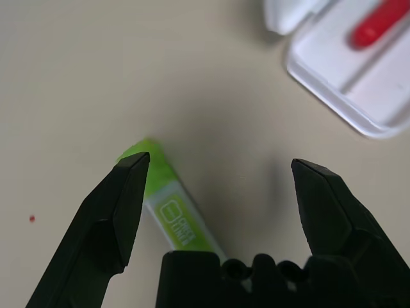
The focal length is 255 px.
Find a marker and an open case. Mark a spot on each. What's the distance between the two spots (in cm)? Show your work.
Marker: pixel (377, 25), depth ≈ 14.8 cm
Open case: pixel (339, 89), depth ≈ 15.7 cm
Difference in the image plane ≈ 4.0 cm
Depth difference = 15.7 - 14.8 = 0.9 cm
Distance = √(difference in the image plane² + depth difference²) = √(4.0² + 0.9²) = 4.1 cm
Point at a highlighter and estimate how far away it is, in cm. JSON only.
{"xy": [172, 206], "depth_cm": 15.9}
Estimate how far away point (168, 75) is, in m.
0.177
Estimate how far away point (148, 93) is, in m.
0.178
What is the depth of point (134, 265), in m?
0.164
